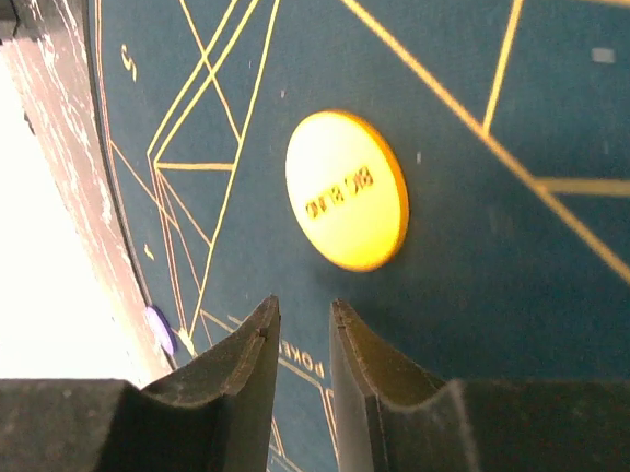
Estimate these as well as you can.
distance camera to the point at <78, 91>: 32.5 centimetres
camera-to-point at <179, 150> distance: 21.1 centimetres
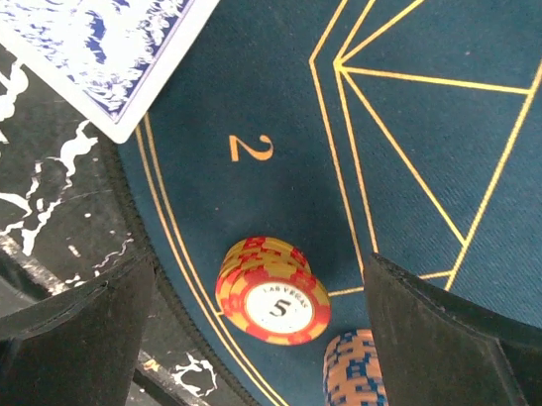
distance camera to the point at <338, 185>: 14.7 centimetres
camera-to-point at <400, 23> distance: 11.8 centimetres
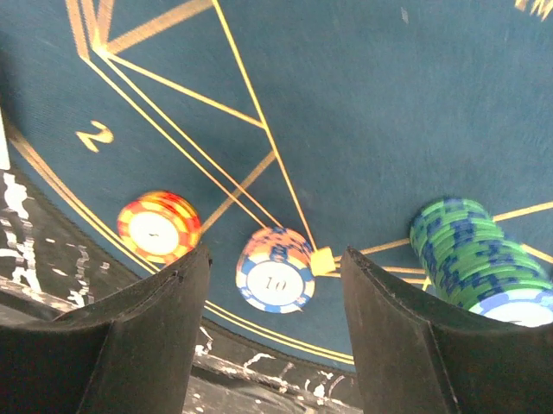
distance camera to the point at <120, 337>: 6.7 centimetres
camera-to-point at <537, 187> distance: 16.5 centimetres
